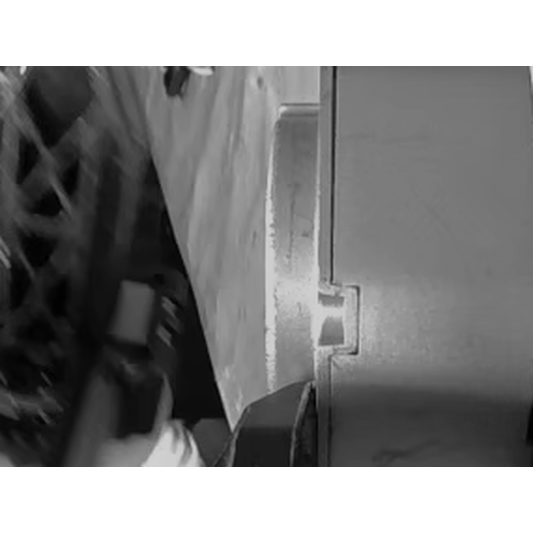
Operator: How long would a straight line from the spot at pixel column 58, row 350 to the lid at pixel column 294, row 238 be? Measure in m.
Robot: 0.075
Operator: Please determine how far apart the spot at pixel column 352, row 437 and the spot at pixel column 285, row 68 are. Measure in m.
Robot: 0.217
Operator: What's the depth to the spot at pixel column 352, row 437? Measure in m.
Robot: 0.086
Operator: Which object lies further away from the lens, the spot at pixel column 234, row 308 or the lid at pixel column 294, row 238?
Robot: spot at pixel column 234, row 308
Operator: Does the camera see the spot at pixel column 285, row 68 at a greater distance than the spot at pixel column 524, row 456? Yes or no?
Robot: yes
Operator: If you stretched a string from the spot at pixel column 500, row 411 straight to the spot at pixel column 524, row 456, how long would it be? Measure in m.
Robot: 0.007
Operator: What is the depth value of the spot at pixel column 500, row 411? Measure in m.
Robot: 0.082
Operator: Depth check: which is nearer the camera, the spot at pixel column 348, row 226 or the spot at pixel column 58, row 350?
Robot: spot at pixel column 348, row 226
